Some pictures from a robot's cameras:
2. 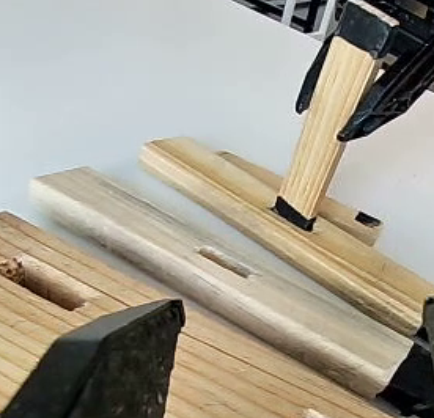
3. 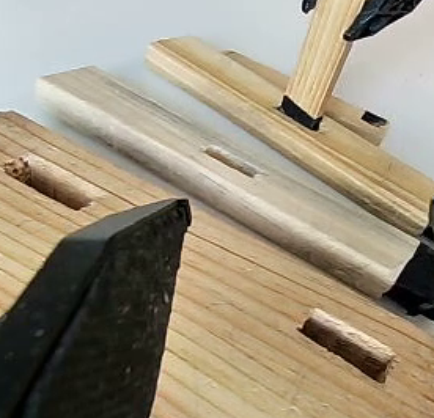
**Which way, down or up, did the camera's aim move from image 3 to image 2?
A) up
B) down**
A) up

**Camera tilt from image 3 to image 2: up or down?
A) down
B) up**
B) up

